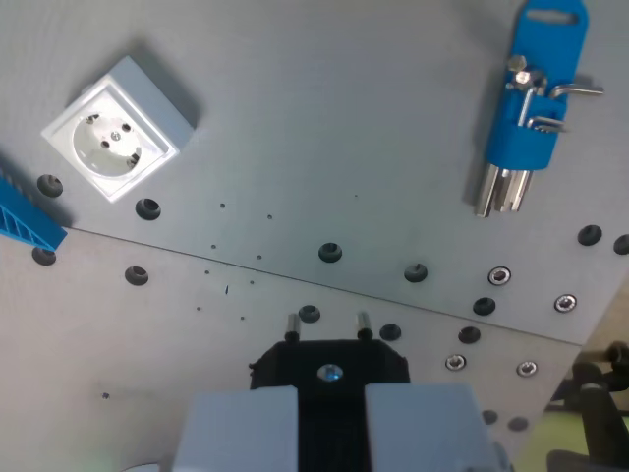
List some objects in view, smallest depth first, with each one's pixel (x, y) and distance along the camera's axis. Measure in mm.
1. blue hex key set: [549, 35], 380 mm
2. white power socket: [122, 129], 381 mm
3. blue plastic part: [554, 49], 383 mm
4. blue plastic part: [20, 219], 413 mm

